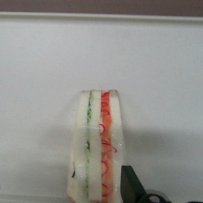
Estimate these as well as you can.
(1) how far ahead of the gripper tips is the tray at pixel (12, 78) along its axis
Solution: ~12.7 cm.
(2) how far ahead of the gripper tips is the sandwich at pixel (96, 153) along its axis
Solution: ~4.4 cm.
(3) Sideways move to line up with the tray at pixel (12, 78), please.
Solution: Left 7.5 cm.
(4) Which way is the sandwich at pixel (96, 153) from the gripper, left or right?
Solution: Right.
